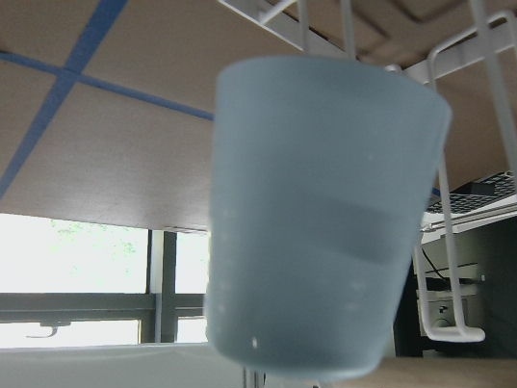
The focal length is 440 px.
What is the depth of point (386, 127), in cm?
11.0
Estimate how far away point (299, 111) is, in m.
0.107
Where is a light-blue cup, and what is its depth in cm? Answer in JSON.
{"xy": [328, 144], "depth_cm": 10.8}
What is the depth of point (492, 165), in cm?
44.5
